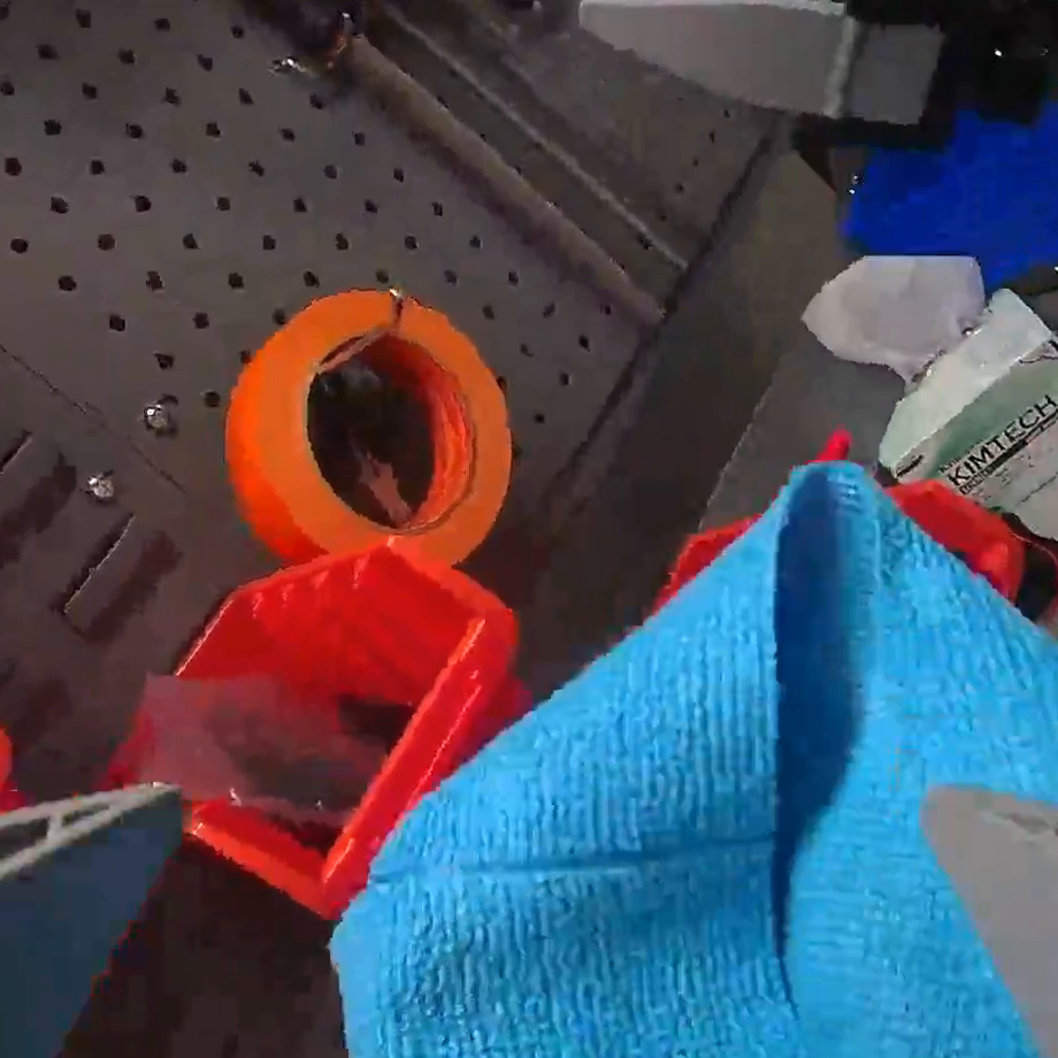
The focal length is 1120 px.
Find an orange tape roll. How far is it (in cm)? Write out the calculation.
Position in the image: (392, 334)
Opposite edges: (225, 425), (508, 429)
Apparent size = √((508 − 225)² + (429 − 425)²) = 283 px
Actual size ≈ 11.9 cm
Distance from the camera = focal length × actual size / apparent size = 1120 × 11.9 / 283 = 47.1 cm
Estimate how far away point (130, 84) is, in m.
0.48
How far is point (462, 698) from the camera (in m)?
0.33
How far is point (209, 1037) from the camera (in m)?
0.41
